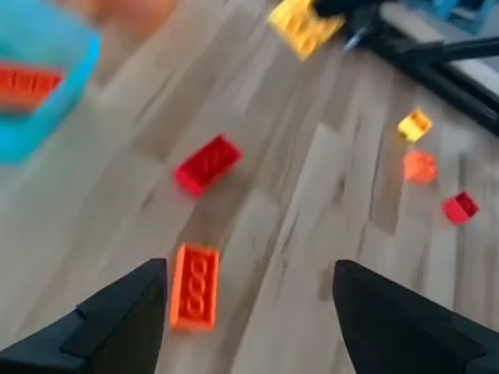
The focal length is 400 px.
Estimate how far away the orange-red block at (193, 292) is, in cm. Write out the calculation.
Physical span ≈ 7.0 cm
Edges: (191, 331), (197, 245)
Span in pixels = √((197 − 191)² + (331 − 245)²) = 86 px
Distance from the camera = focal length × physical span / span in pixels = 400 × 7.0 / 86 = 32.6 cm
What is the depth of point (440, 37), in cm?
71.6
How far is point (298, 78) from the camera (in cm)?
52.4
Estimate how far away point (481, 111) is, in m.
0.641
